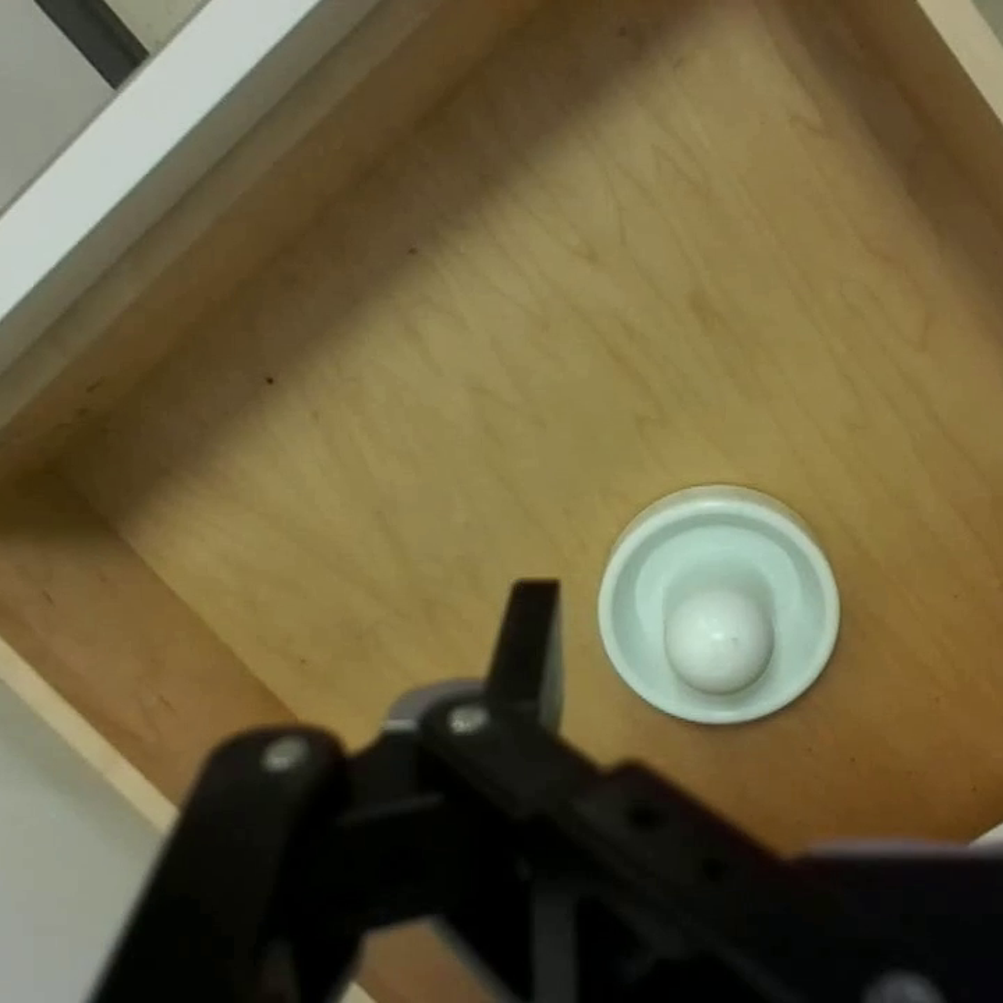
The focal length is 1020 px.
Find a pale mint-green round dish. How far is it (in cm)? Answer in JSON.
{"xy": [719, 542], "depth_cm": 42.0}
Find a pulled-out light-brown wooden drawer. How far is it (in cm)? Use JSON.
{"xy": [592, 347], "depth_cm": 41.5}
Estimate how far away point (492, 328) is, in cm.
41.5
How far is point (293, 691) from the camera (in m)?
0.466
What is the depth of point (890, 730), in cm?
46.0
